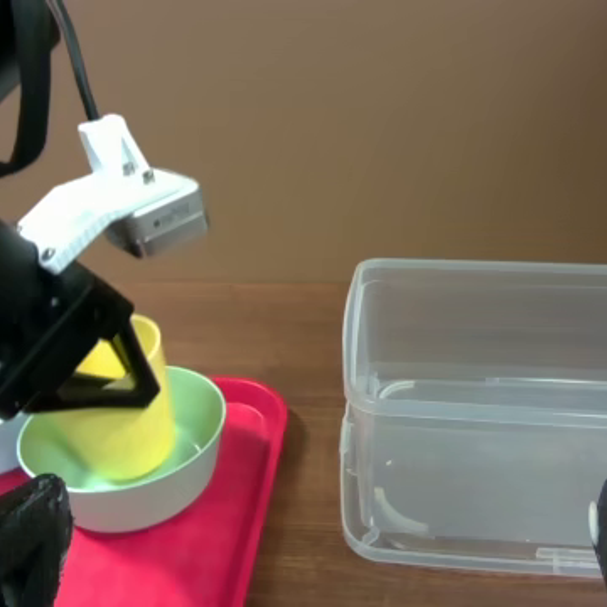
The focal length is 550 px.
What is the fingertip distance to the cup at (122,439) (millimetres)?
The gap is 248 mm.
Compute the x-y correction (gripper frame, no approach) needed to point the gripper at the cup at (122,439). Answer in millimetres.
It's 120 mm left and 128 mm down.
